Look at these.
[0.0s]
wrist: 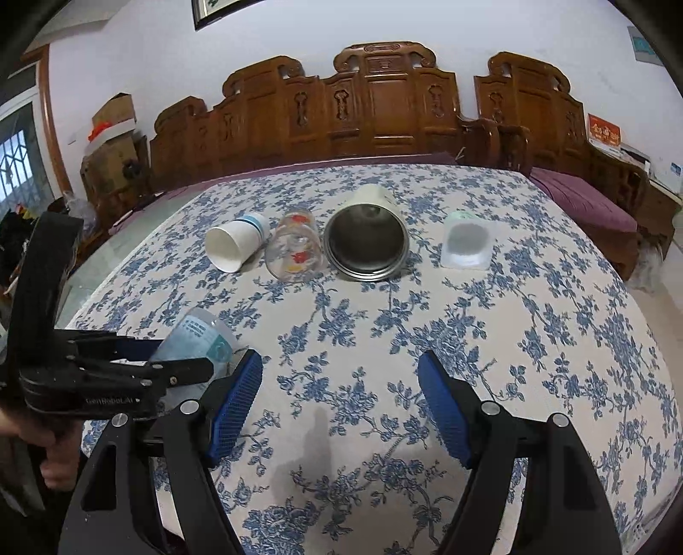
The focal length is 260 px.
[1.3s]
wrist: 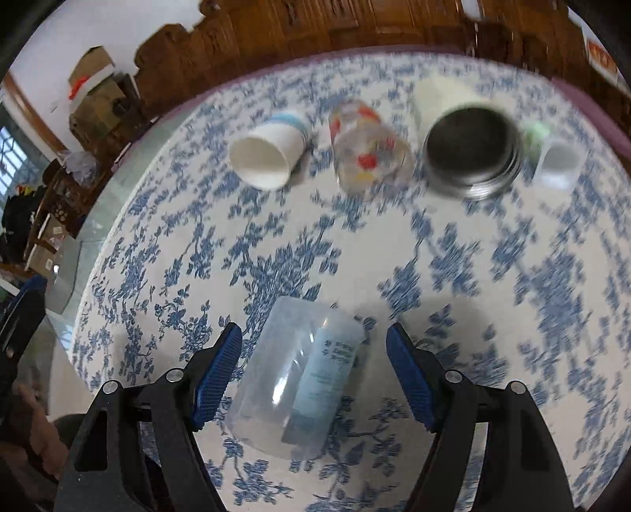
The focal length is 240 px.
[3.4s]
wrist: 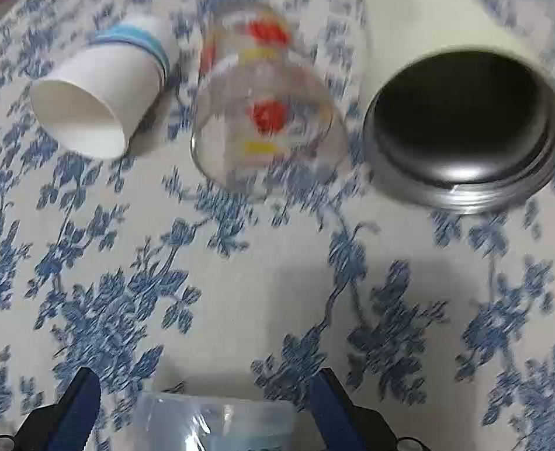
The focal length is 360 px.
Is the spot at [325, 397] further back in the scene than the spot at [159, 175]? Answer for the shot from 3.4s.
Nope

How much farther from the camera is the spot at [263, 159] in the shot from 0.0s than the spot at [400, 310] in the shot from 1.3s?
118.7 centimeters

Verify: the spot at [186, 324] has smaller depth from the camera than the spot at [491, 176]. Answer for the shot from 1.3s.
Nope

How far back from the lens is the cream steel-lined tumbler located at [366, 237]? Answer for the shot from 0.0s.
29.8 centimeters

